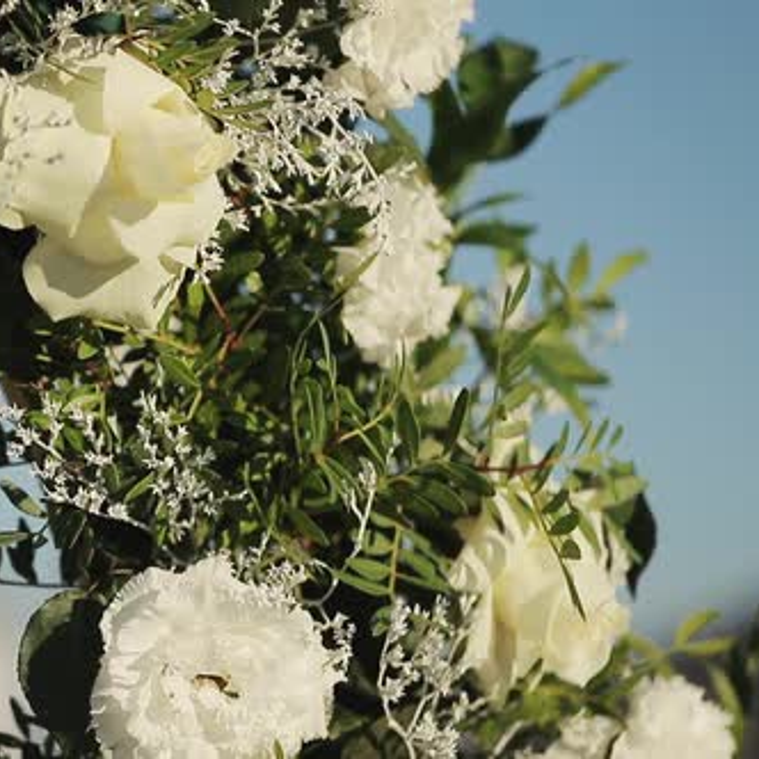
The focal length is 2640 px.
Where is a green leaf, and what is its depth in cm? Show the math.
Position in the image: (62, 659)
Endpoints: (56, 730), (69, 590)
Size in the image = √((69 − 56)² + (730 − 590)²) = 141 px
Physical size ≈ 4.6 cm
Distance from the camera = focal length × physical size ÷ size in the image = 2640 × 4.6 ÷ 141 = 86.1 cm
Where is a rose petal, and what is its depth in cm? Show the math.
Position in the image: (101, 286)
Endpoints: (24, 273), (174, 293)
Size in the image = √((174 − 24)² + (293 − 273)²) = 151 px
Physical size ≈ 4.7 cm
Distance from the camera = focal length × physical size ÷ size in the image = 2640 × 4.7 ÷ 151 = 82.2 cm
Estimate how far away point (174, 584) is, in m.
0.836
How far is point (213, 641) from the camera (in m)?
0.843
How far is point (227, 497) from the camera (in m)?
0.859
